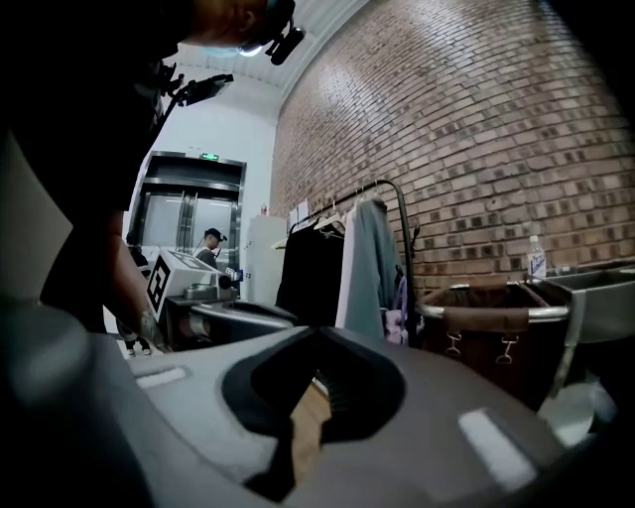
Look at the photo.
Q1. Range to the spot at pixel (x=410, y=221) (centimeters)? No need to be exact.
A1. 70 cm.

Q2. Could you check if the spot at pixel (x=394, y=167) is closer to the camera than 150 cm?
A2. Yes.

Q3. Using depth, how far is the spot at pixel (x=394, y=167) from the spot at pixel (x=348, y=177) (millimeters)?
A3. 389 mm.

